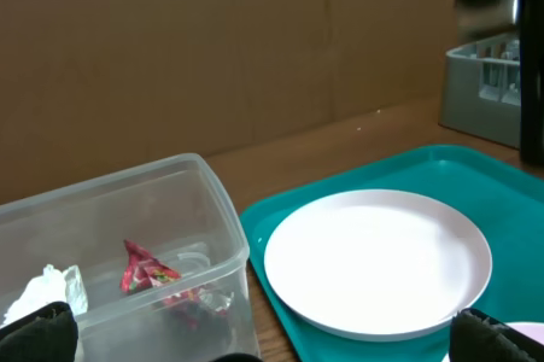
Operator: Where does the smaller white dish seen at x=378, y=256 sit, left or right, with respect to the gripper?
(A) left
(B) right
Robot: (B)
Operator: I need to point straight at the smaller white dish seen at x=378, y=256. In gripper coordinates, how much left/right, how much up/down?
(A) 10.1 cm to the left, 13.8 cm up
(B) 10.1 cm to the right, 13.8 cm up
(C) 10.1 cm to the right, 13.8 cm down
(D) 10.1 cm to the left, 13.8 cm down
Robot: (C)
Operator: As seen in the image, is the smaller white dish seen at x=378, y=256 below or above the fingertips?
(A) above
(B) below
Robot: (A)
